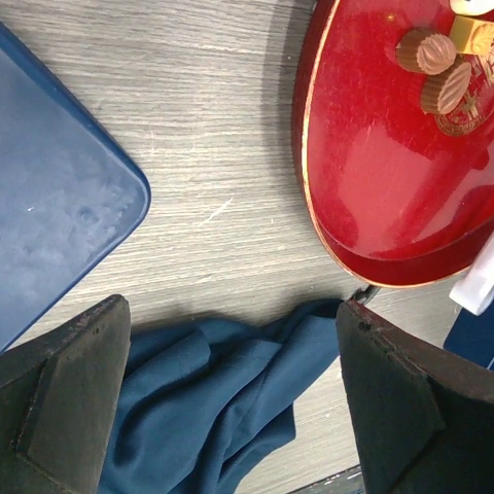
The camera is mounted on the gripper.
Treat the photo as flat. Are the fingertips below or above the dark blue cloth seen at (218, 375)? above
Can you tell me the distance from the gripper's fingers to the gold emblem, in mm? 268mm
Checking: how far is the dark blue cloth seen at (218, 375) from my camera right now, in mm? 294mm
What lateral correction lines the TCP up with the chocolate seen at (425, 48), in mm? right: 108mm
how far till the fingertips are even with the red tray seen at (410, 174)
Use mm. 165mm
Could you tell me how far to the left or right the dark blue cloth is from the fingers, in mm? left: 11mm
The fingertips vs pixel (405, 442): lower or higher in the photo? higher
